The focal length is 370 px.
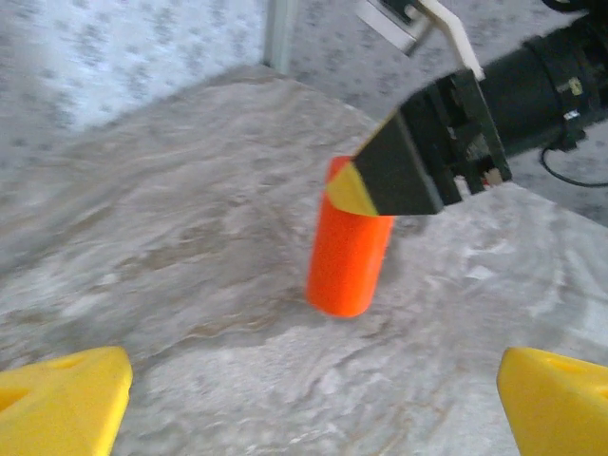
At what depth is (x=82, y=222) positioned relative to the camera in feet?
1.277

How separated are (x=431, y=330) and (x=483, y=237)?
176 mm

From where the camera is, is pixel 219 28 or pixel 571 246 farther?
pixel 219 28

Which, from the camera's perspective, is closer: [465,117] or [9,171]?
[465,117]

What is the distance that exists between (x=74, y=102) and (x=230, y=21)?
305mm

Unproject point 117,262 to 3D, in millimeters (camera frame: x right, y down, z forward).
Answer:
(-188, 34, 364)

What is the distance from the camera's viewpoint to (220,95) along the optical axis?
0.612m

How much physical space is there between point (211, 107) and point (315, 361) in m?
0.427

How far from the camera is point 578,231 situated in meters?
0.533

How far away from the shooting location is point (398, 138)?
192mm

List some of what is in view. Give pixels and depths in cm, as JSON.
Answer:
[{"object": "bottle", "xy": [347, 256], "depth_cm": 25.5}]

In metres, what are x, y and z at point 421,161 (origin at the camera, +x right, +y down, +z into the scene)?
(0.059, -0.035, 0.195)

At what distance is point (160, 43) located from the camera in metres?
0.534

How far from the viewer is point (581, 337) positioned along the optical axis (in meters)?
0.402

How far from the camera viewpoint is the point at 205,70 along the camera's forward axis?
642mm

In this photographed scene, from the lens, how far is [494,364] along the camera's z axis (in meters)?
0.362

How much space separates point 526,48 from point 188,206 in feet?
1.162

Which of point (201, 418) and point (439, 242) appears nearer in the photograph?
point (201, 418)
